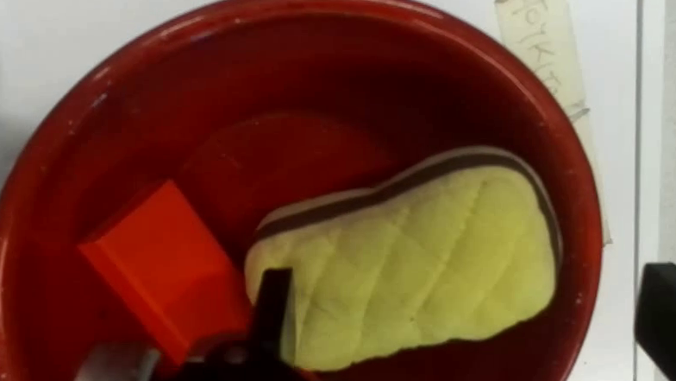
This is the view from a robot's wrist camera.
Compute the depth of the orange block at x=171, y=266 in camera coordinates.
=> The range from the camera to the orange block at x=171, y=266 is 17.6 centimetres.
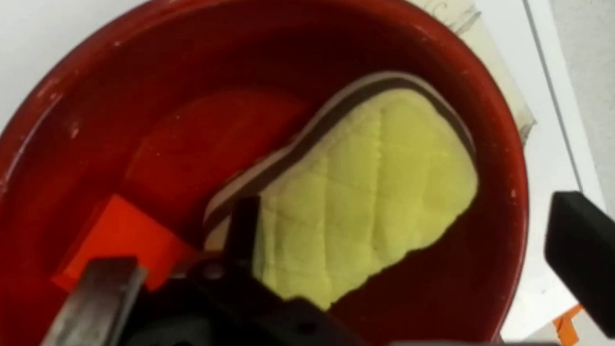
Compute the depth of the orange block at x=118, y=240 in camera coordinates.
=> The range from the camera to the orange block at x=118, y=240 is 17.1 centimetres.
